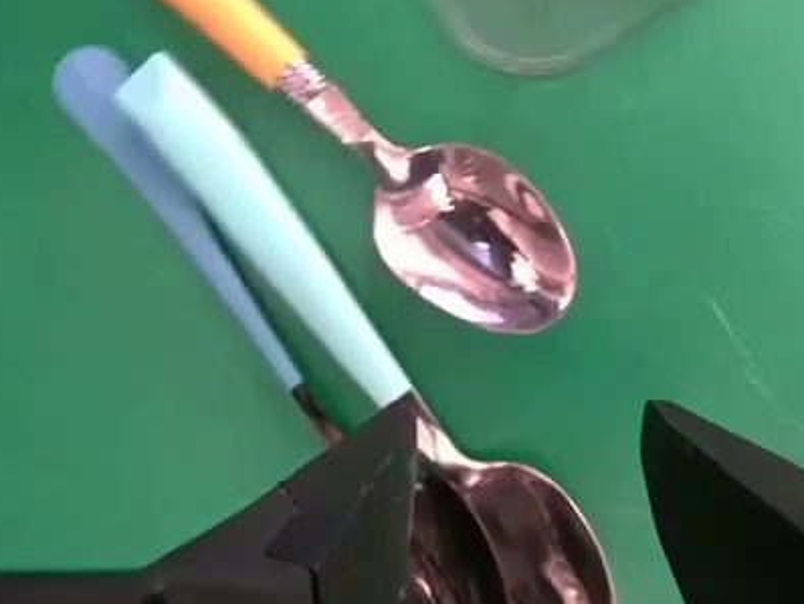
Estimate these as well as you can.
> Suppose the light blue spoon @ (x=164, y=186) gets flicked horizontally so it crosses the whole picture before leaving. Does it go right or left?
right
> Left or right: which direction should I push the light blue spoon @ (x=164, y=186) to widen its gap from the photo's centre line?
left
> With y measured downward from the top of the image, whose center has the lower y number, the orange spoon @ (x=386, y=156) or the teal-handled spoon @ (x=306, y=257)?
the orange spoon
